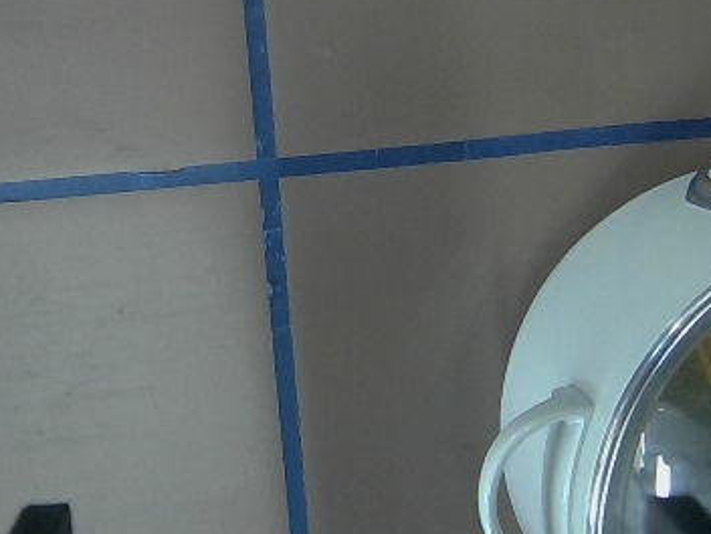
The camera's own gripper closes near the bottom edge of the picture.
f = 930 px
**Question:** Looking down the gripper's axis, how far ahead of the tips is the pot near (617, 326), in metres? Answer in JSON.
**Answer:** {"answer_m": 0.202}

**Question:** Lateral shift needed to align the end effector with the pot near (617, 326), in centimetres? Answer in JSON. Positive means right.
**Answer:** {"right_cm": 11.9}

